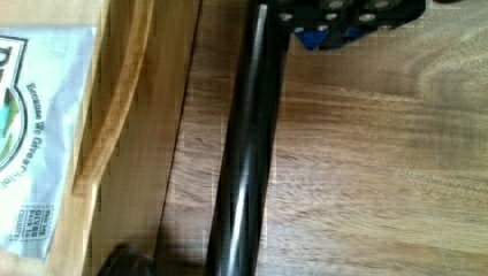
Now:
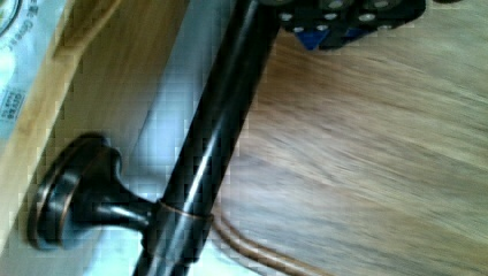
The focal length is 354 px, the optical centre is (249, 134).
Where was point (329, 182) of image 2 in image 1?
[197, 202]
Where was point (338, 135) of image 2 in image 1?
[198, 154]
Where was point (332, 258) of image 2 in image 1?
out of view
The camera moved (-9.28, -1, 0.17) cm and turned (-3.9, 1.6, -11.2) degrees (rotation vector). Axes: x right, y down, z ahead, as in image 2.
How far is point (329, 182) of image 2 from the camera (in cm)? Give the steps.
Same point in image 1: (197, 202)
Lens distortion: small
Without the rotation = (197, 202) rotated by (3.9, -1.6, 11.2) degrees = (178, 165)
Parallax in x = 178 − 329 = -151 px
Pixels from centre = 178 − 249 = -71 px
Depth = (focal length × move right − pixels from centre × move ahead) ÷ parallax = (354 × (-9.28) − (-71) × 0.17) ÷ (-151) = (-3285.12 − (-12.07)) ÷ (-151) = -3273.05 ÷ (-151) = 21.7 cm
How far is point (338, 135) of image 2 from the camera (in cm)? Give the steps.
Same point in image 1: (198, 154)
Lens distortion: small
Without the rotation = (198, 154) rotated by (3.9, -1.6, 11.2) degrees = (187, 119)
Parallax in x = 187 − 338 = -151 px
Pixels from centre = 187 − 249 = -62 px
Depth = (focal length × move right − pixels from centre × move ahead) ÷ parallax = (354 × (-9.28) − (-62) × 0.17) ÷ (-151) = (-3285.12 − (-10.54)) ÷ (-151) = -3274.58 ÷ (-151) = 21.7 cm
